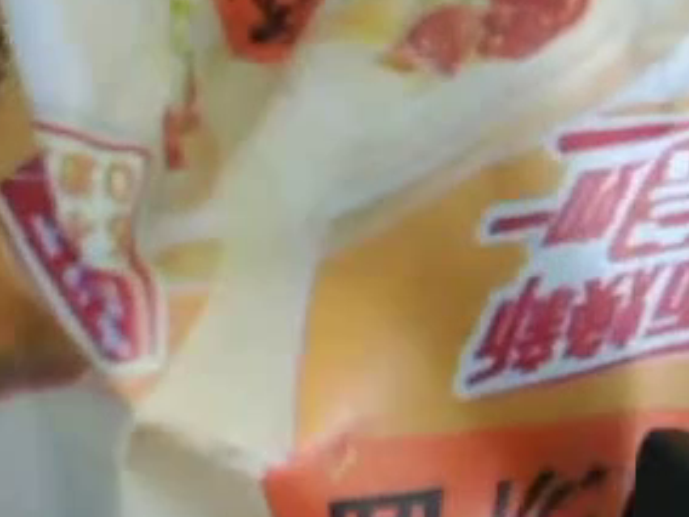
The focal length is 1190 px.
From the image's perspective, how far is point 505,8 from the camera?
10.1cm

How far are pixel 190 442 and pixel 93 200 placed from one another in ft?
0.079

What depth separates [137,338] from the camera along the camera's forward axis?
0.087 meters

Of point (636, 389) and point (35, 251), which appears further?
point (636, 389)

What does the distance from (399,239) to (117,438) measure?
0.096ft

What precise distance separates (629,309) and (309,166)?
4.4cm

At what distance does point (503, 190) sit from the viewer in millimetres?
109

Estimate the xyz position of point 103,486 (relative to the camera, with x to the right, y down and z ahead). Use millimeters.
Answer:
(-19, 18, 96)

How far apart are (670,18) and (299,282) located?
4.2cm

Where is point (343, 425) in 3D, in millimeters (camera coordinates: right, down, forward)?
(0, 15, 111)

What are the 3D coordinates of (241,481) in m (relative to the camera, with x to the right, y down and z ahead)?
(-0.009, 0.019, 0.104)

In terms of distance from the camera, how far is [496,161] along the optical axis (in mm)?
107

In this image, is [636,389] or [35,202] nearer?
[35,202]

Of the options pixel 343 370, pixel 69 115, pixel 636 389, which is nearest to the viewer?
pixel 69 115

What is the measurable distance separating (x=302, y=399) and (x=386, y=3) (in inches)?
1.37

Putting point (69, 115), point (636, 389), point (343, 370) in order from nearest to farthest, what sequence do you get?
1. point (69, 115)
2. point (343, 370)
3. point (636, 389)

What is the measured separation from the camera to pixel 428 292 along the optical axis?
11.0cm

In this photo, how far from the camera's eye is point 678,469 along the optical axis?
0.114 m

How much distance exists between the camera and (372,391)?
0.366ft

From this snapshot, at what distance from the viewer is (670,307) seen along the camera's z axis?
0.126 meters

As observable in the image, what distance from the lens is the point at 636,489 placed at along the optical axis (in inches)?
4.80

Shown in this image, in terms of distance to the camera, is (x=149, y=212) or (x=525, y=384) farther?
(x=525, y=384)
